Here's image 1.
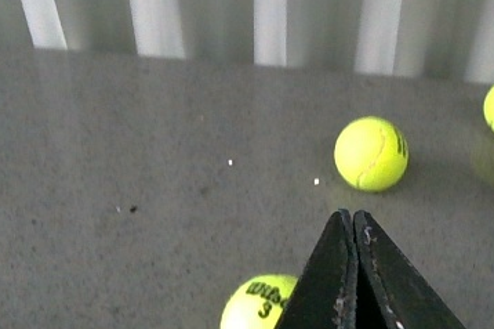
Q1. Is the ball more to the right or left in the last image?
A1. right

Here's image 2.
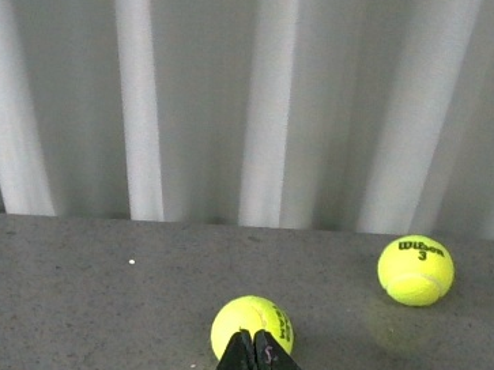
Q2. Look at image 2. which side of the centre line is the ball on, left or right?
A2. right

